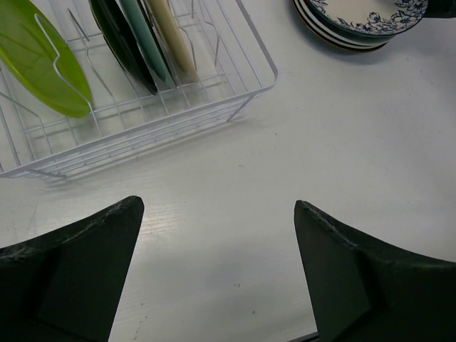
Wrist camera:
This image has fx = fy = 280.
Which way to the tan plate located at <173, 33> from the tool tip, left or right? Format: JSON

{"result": "left"}

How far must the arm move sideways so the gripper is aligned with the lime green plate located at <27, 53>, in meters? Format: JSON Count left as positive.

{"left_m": 0.19}

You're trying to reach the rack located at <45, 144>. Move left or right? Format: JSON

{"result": "left"}

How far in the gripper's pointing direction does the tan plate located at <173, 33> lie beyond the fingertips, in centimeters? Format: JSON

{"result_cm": 22}

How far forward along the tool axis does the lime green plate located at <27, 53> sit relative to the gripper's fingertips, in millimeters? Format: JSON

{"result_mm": 181}

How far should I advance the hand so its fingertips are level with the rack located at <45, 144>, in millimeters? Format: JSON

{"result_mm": 166}

